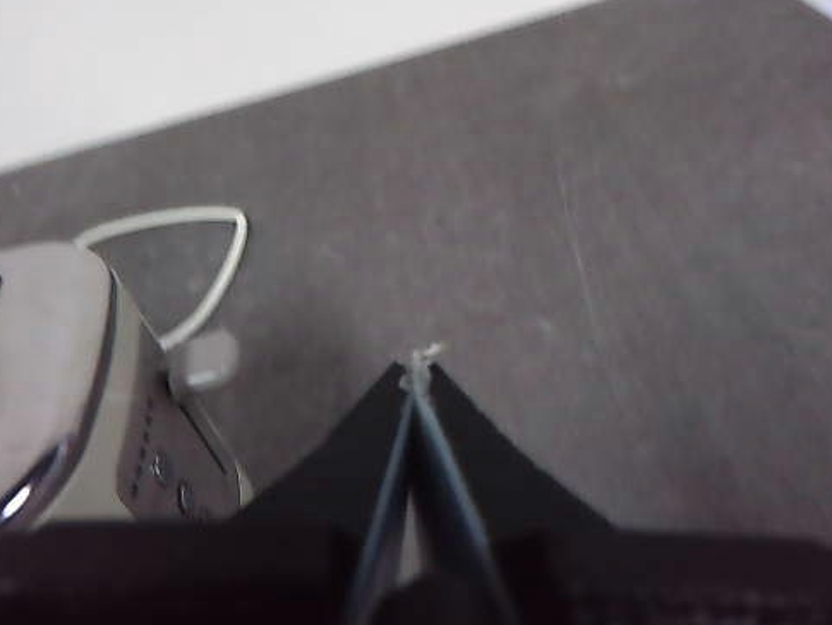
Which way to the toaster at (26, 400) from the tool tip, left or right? left
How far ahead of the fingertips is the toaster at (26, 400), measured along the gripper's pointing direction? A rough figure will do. 0.10 m
